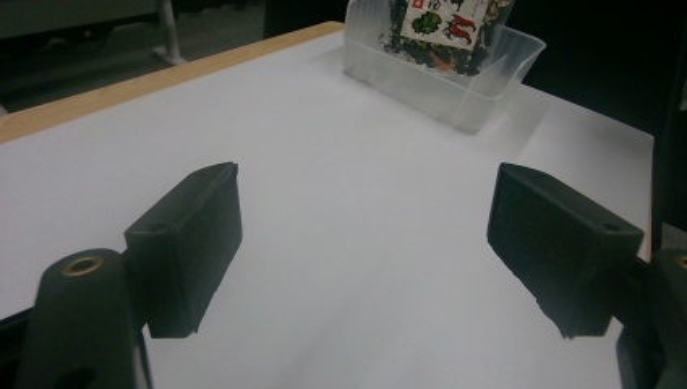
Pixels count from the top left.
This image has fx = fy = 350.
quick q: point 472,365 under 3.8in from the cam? no
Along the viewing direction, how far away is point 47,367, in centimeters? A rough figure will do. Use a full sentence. The depth of point 47,367 is 5cm.
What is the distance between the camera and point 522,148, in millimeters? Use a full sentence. The depth of point 522,148 is 428mm.
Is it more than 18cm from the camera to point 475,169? yes
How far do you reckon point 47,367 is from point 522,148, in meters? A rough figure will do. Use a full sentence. A string stretched from point 47,367 to point 522,148 would measure 0.47m.
